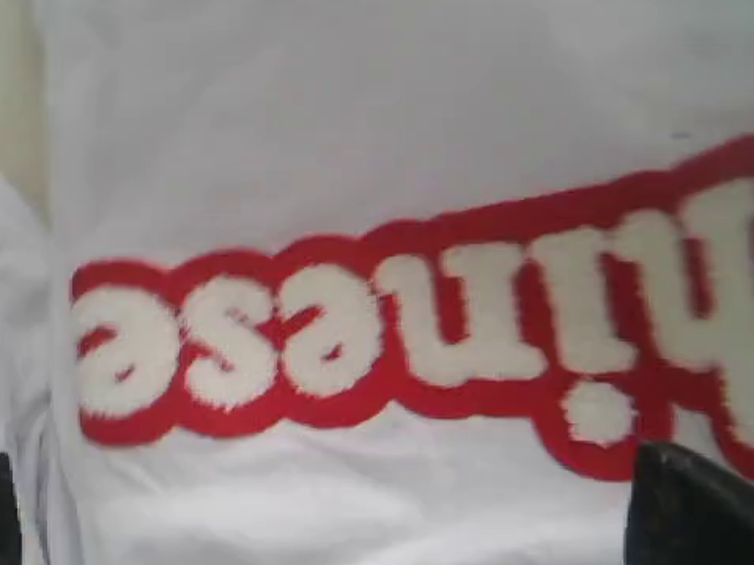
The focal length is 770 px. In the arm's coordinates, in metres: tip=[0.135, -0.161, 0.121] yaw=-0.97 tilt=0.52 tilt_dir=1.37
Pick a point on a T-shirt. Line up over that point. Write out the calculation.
T-shirt: pixel (419, 233)
Going straight down, the gripper lands at: (480, 400)
Error right in the picture ~ -0.021 m
Error up in the picture ~ 0.054 m
Picture right, in the arm's axes = (cos(yaw), sin(yaw)) = (cos(-0.97), sin(-0.97)) = (0.565, -0.825)
Picture up, in the arm's axes = (-sin(yaw), cos(yaw)) = (0.825, 0.565)
Move = error right * picture right + error up * picture up = -0.021 * (0.565, -0.825) + 0.054 * (0.825, 0.565) = (0.033, 0.048) m
New position = tip + move = (0.135, -0.161) + (0.033, 0.048) = (0.168, -0.113) m
Distance to move = sqrt(0.033**2 + 0.048**2) = 0.058 m
Lined up before moving (within 0.02 m)? 0.058 >= 0.02, so no
